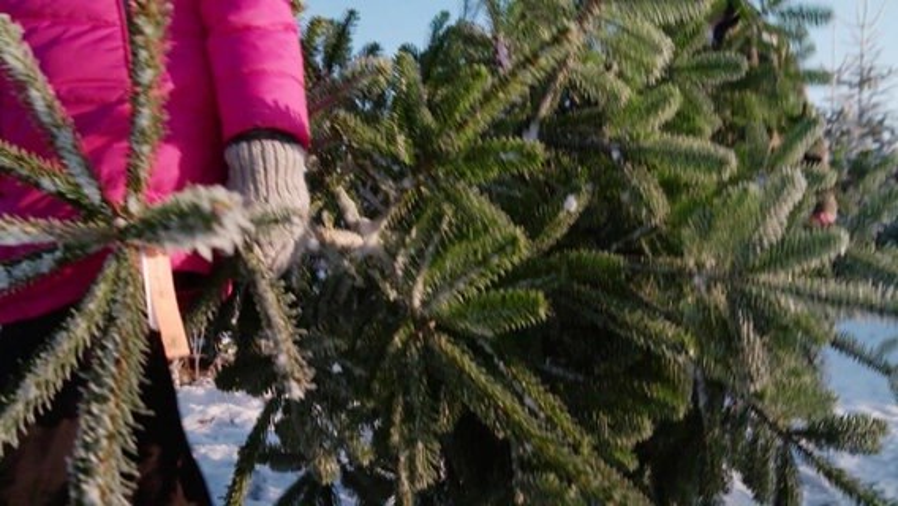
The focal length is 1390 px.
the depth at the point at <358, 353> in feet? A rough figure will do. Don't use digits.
Six feet
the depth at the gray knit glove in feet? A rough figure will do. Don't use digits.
Six feet
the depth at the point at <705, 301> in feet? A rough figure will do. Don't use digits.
Six feet
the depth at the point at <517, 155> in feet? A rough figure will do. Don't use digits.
Six feet
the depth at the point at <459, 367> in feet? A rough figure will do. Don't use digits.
Six feet
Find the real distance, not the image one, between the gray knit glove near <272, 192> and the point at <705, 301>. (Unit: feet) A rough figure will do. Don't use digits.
Two feet
